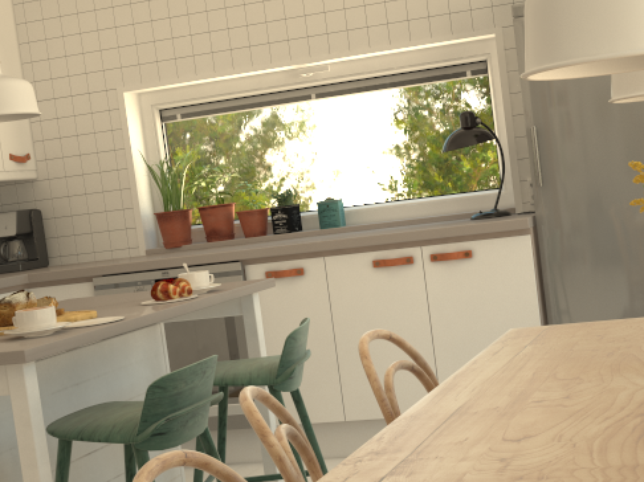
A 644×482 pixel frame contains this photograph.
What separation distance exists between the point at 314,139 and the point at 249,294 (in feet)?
6.18

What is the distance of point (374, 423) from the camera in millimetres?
4913

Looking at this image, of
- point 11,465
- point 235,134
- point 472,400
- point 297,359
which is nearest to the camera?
point 472,400

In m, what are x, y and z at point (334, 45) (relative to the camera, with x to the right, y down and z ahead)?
(0.06, -0.89, 5.37)

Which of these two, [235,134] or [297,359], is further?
[235,134]

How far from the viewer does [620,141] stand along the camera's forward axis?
4447 millimetres

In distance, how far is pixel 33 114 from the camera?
3450 millimetres

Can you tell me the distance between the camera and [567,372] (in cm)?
203

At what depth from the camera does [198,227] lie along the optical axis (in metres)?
5.86

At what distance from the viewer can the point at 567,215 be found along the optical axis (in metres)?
4.54

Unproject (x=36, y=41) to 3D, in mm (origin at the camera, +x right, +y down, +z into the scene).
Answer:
(-1386, -971, 5895)

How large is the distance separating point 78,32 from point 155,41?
0.41m

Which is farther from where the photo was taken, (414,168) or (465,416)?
(414,168)

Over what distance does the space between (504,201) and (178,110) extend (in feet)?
5.56

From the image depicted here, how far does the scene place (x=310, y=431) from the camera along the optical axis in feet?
12.1

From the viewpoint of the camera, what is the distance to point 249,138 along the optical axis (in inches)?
226

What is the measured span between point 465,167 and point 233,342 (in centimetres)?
134

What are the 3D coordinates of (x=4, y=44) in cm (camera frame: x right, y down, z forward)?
(-152, -94, 582)

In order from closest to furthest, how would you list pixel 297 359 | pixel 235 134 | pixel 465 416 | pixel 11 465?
pixel 465 416
pixel 11 465
pixel 297 359
pixel 235 134

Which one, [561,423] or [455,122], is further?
[455,122]

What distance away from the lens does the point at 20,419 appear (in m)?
2.70

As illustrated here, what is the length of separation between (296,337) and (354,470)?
184 centimetres

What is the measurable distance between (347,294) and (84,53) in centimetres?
194
